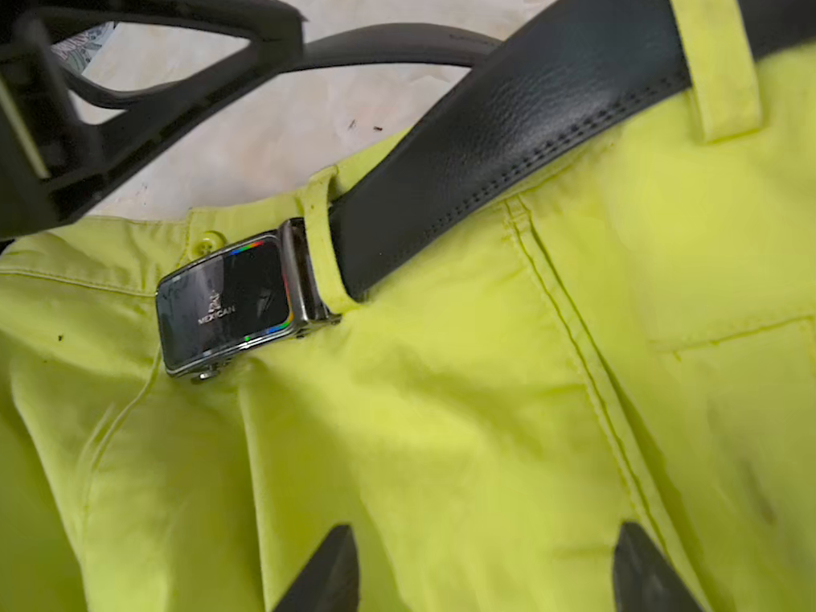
(1) Looking through the wrist camera, on which side of the gripper would you find the buckle: right or left?
[A] right
[B] left
Solution: B
(2) For the buckle to come late in a sideways sweep across the picture, which side should the sweep start on, left or right?
[A] left
[B] right
Solution: B
